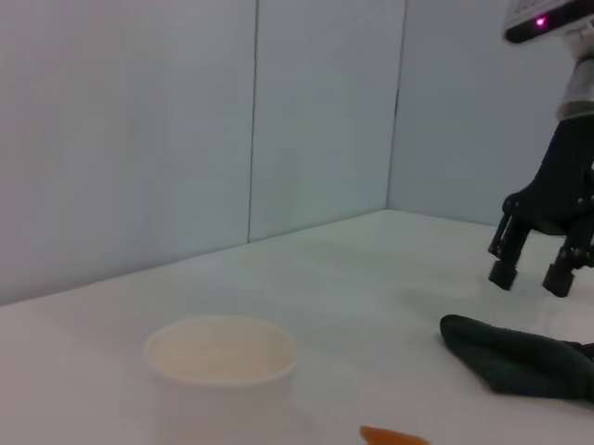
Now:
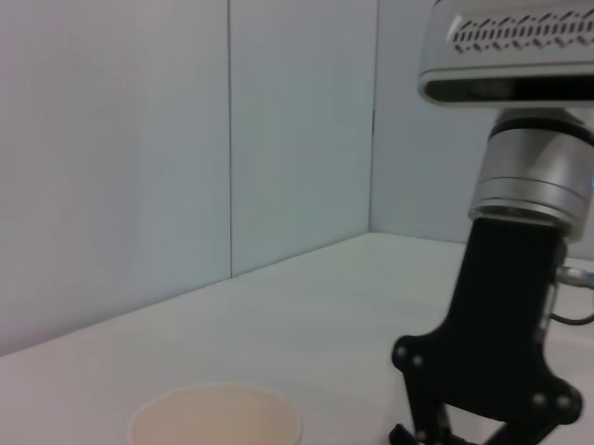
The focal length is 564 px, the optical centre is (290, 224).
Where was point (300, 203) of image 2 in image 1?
[319, 176]
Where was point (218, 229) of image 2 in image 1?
[238, 195]
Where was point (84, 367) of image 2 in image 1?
[106, 312]
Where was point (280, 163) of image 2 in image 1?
[301, 135]
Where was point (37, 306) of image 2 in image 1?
[64, 254]
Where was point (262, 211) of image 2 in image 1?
[281, 181]
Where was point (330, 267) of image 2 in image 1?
[345, 239]
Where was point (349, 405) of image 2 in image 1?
[352, 359]
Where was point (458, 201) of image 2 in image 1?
[477, 182]
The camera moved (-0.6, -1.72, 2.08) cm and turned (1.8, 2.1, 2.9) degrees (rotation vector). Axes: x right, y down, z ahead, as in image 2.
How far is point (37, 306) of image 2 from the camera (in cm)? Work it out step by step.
In image 1: (64, 254)
Lens distortion: small
With the camera's turn undone = (64, 254) rotated by (-1.8, -2.1, -2.9) degrees = (41, 285)
Parallax in y = 285 - 306 = -21 px
Pixels from centre = 285 - 224 = 61 px
Depth = (focal length * move down - pixels from centre * move ahead) / parallax = (564 * (-1.72) - 61 * 2.08) / (-21) = (-970.08 - 126.88) / (-21) = -1096.96 / (-21) = 52.2 cm
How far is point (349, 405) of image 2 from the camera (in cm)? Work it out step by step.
In image 1: (352, 359)
Lens distortion: small
With the camera's turn undone = (352, 359) rotated by (-1.8, -2.1, -2.9) degrees = (339, 375)
Parallax in y = 375 - 405 = -30 px
Pixels from centre = 375 - 224 = 151 px
Depth = (focal length * move down - pixels from centre * move ahead) / parallax = (564 * (-1.72) - 151 * 2.08) / (-30) = (-970.08 - 314.08) / (-30) = -1284.16 / (-30) = 42.8 cm
